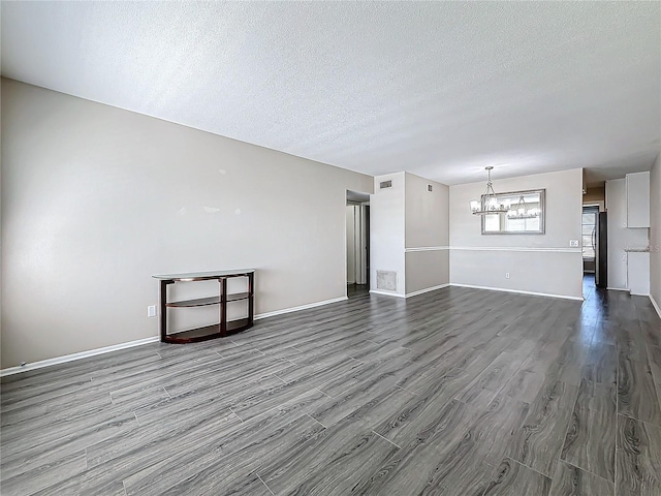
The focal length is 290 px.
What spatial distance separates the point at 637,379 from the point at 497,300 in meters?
3.37

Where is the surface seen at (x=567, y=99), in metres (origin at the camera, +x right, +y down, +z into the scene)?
(2.34, -1.46, 2.88)

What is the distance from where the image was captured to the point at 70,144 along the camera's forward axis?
2938mm

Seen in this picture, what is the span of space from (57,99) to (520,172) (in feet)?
24.0

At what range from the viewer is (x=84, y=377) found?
2.62m

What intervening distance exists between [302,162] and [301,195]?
579 millimetres

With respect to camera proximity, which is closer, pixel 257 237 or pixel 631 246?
pixel 257 237

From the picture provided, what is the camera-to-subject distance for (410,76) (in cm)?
252

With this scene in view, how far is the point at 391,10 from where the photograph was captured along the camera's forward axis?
1823 millimetres

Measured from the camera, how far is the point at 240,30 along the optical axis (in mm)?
1997

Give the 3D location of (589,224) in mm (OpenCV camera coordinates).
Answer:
(8470, -761, 9555)

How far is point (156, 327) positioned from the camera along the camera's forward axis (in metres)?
3.52

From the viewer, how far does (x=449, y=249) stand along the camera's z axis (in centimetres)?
770

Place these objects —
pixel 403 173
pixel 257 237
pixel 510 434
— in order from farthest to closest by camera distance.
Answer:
pixel 403 173
pixel 257 237
pixel 510 434

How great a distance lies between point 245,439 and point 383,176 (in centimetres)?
566

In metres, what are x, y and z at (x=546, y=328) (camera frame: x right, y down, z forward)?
(2.97, 1.10, 4.01)

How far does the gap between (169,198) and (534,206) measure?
695cm

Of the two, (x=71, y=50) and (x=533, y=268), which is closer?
(x=71, y=50)

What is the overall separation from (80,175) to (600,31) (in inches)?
179

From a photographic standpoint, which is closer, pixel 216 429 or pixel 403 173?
pixel 216 429

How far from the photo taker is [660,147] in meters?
4.35

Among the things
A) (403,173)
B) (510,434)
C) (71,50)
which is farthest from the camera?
(403,173)

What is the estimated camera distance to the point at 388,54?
7.31ft
